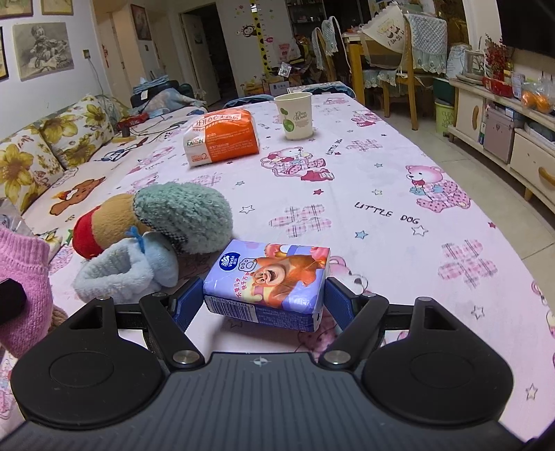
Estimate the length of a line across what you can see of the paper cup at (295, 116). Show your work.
True size ≈ 4.6 cm
Opposite edges: (280, 117), (312, 115)
Size in the image = √((312 − 280)² + (117 − 115)²) = 32 px
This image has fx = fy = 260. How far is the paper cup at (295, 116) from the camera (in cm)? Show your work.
Distance = focal length × true size ÷ size in the image = 260 × 4.6 ÷ 32 = 37.4 cm
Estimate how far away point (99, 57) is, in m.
1.299
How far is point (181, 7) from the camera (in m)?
2.405
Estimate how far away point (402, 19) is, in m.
0.905
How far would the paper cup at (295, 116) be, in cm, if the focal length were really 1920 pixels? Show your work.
Distance = focal length × true size ÷ size in the image = 1920 × 4.6 ÷ 32 = 276.0 cm
